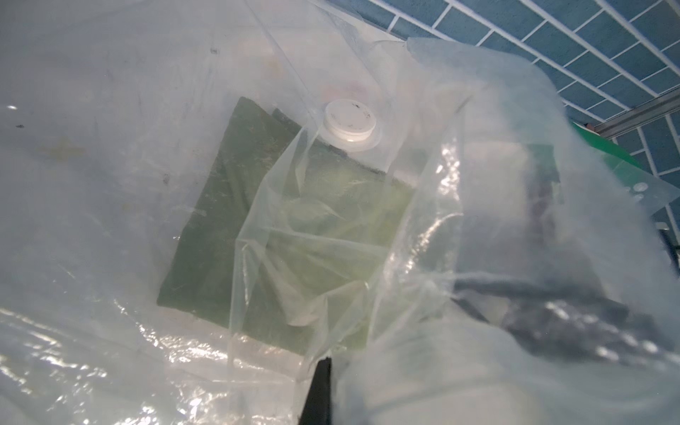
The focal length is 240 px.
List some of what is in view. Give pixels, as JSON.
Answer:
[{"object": "small round white valve", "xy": [349, 123]}]

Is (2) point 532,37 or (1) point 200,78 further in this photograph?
(2) point 532,37

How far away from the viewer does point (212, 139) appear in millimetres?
209

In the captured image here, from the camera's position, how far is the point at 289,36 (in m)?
0.266

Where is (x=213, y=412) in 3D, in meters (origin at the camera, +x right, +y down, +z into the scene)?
(-0.086, 0.127, 0.163)

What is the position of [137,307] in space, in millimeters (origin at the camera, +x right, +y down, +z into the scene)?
(-138, 60, 164)

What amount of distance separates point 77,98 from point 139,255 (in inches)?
4.81

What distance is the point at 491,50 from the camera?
15.36 inches

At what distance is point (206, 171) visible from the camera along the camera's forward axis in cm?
20.1

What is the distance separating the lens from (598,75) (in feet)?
1.572

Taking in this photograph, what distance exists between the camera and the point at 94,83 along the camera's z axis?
18.5 cm

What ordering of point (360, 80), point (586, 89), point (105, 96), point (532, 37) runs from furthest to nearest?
1. point (586, 89)
2. point (532, 37)
3. point (360, 80)
4. point (105, 96)

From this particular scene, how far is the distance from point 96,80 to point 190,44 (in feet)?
0.267

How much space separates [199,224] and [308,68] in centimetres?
19.3

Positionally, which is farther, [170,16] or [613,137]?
[613,137]

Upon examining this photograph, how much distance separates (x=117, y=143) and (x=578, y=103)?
84.9 centimetres

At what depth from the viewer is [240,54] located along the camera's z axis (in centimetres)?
23.9

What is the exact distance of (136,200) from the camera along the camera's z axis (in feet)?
0.583
